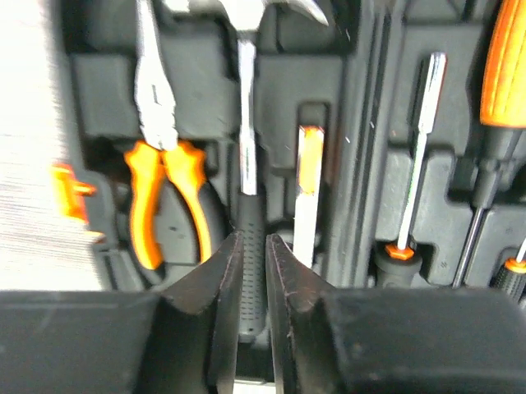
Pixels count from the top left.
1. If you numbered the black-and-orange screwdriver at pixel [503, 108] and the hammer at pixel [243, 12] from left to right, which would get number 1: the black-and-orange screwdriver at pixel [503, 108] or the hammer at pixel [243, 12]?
The hammer.
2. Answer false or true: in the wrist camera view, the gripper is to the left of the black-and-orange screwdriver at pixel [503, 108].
True.
